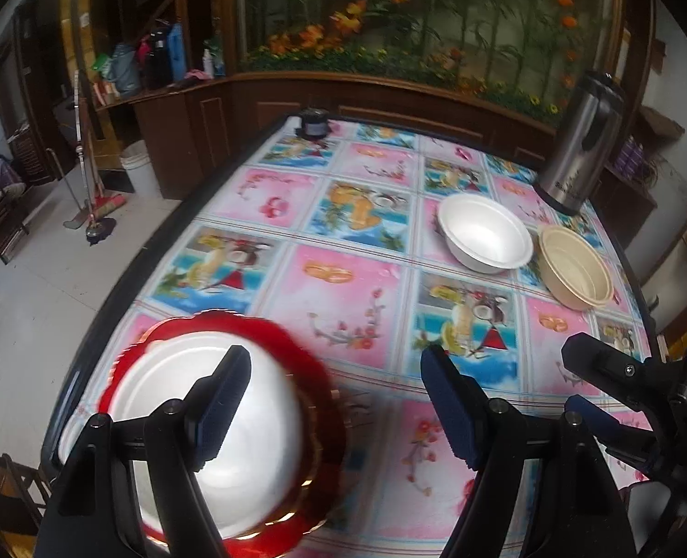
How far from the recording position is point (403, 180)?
1.437 ft

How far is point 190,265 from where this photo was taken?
0.997 feet

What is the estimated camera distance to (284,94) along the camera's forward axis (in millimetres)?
1109

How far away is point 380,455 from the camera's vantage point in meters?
0.198

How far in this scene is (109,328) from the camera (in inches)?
9.46

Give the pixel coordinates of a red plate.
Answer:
(312, 386)

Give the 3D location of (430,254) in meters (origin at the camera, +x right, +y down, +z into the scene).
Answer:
(0.107, -0.030, 0.338)

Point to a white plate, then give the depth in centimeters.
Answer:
[261,424], 15.2 centimeters

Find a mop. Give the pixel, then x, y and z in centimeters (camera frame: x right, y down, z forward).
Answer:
[98, 230], at (-159.4, -30.9, 131.7)

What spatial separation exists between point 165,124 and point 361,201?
1.400 meters

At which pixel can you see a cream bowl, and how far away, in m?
[575,269], 0.337 m

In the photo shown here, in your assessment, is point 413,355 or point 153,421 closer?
point 153,421

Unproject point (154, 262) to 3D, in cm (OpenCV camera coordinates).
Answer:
(-24.0, -2.0, 30.3)

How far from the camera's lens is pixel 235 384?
3.69 inches

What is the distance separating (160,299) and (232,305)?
0.092 meters

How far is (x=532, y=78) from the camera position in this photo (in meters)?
0.842

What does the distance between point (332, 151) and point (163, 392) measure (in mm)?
463

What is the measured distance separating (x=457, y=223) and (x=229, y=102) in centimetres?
135.4

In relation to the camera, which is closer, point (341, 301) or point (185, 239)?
point (341, 301)

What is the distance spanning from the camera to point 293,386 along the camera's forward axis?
0.170 meters

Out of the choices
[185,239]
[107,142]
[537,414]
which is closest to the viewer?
[537,414]

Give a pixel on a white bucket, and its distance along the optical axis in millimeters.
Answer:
(137,165), 1343 millimeters

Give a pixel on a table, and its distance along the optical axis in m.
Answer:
[358,294], 0.295 m
